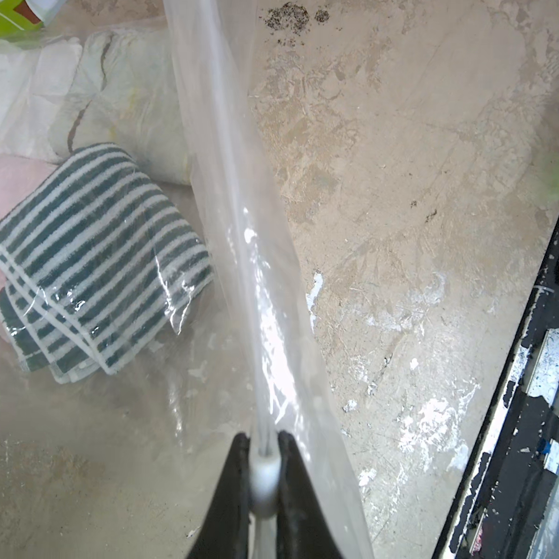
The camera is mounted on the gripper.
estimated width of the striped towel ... 20.0 cm
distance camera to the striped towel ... 30.2 cm
